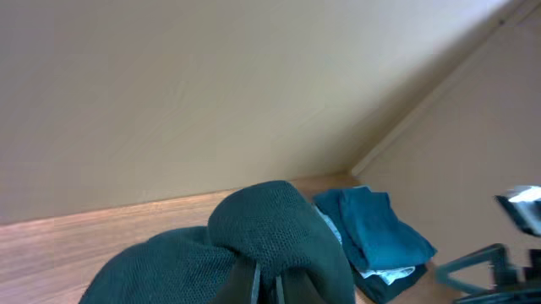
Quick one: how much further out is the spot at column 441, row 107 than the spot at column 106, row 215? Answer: by 33.5 cm
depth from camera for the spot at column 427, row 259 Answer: 68.8 cm.
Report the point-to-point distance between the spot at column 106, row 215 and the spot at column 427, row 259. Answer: The distance is about 74.4 cm.
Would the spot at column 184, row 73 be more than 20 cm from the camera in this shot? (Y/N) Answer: Y
